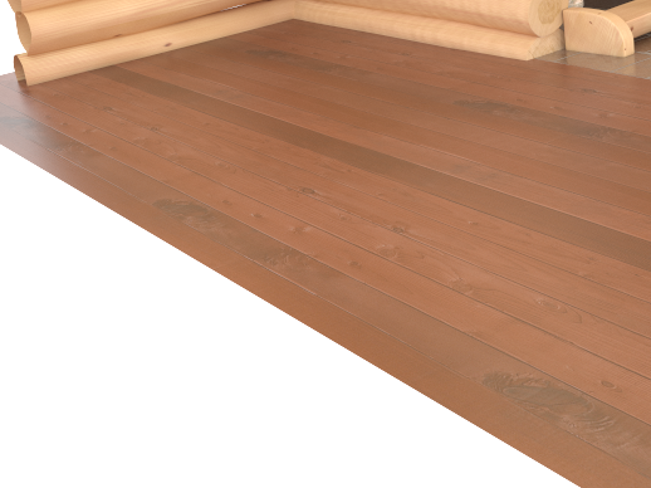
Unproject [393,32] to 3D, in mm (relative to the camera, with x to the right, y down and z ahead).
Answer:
(521, -1604, 8458)

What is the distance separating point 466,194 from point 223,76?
3411 millimetres

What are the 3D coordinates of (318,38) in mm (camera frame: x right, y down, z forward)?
(-49, -1616, 8845)

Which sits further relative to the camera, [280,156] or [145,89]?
[145,89]

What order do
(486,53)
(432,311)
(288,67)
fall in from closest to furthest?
(432,311) < (486,53) < (288,67)

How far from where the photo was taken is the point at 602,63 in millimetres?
6911

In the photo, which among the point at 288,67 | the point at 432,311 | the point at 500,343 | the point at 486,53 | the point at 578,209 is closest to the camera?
the point at 500,343

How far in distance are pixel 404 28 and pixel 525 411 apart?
5400 mm

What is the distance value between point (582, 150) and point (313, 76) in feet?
8.92

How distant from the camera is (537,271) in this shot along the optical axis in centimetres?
428

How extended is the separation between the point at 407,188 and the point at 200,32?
14.6 feet

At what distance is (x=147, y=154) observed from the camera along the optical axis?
21.7ft

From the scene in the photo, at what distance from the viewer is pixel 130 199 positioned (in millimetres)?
5889

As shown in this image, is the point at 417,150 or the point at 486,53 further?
the point at 486,53

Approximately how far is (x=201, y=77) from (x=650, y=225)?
4.45 m

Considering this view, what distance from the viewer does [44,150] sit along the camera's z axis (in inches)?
276

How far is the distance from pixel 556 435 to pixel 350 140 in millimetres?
3265

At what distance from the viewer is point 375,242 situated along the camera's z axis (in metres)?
4.82

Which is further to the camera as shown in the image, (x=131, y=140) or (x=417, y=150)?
(x=131, y=140)

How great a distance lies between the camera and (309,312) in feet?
14.1

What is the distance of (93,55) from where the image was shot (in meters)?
8.96

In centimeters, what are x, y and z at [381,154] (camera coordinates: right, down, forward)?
(30, -48, 593)

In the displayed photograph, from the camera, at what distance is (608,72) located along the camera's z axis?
6704 millimetres
